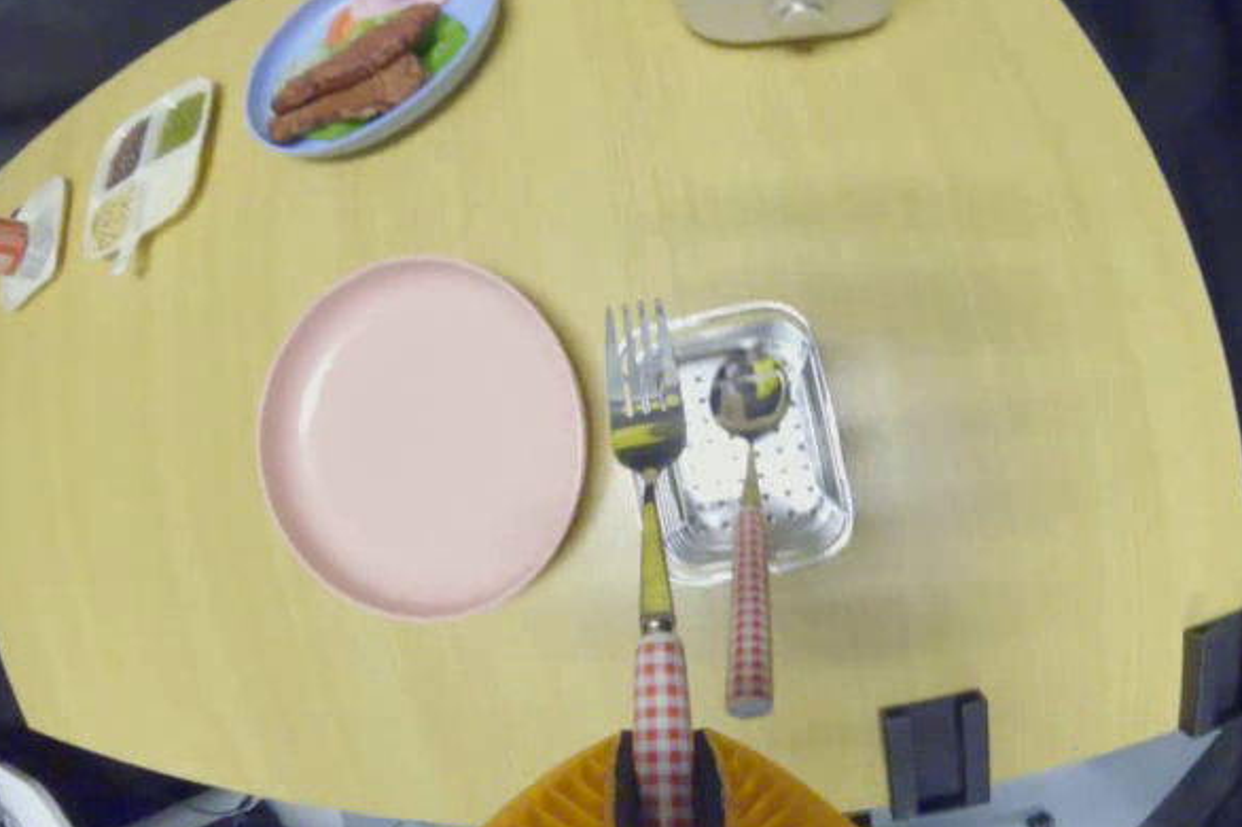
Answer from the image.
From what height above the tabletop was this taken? 336 millimeters
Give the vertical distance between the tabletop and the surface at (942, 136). 0 millimeters
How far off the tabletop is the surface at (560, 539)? 15 millimeters
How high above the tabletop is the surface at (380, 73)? 33 millimeters
